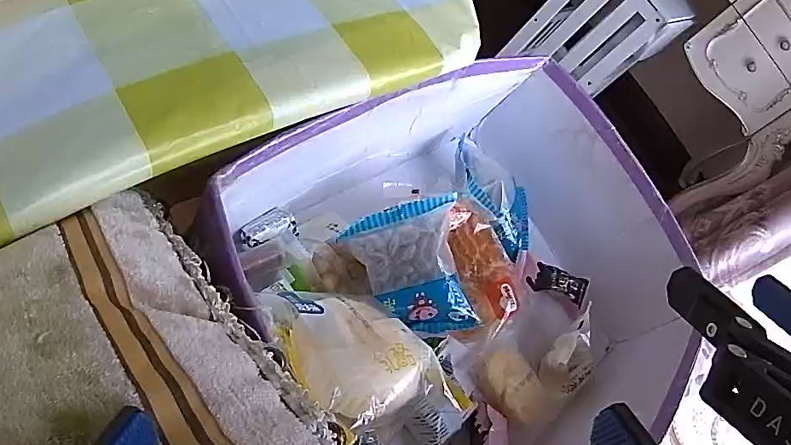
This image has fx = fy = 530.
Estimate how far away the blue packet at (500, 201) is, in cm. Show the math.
Real size ≈ 9.6 cm
Endpoints: (457, 142), (529, 241)
Size in pixels = √((529 − 457)² + (241 − 142)²) = 122 px
Depth = focal length × real size ÷ size in pixels = 530 × 9.6 ÷ 122 = 41.7 cm
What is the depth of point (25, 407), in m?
0.10
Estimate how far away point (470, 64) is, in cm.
29.1
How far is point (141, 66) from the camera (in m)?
0.18
